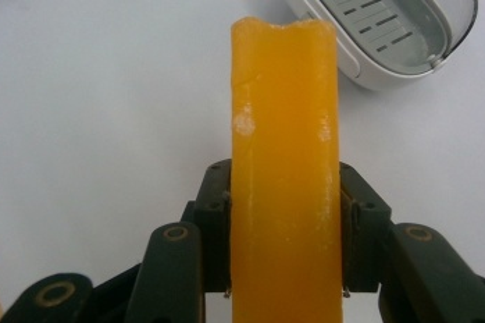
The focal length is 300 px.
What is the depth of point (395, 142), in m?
0.219
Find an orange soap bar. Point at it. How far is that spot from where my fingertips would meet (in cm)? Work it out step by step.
Where the fingertips would meet: at (276, 190), depth ~ 11.2 cm
Orange soap bar: at (284, 176), depth ~ 8.2 cm
Forward = object depth - fingertip depth = 8.2 - 11.2 = -3.0 cm
Right of the fingertips ~ 0.0 cm
Down from the fingertips ~ -0.6 cm
Distance = sqrt(forward**2 + right**2 + down**2) = sqrt((-3.0)**2 + 0.0**2 + (-0.6)**2) = 3.1 cm
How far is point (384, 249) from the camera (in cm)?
7.4
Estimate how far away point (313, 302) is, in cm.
8.0
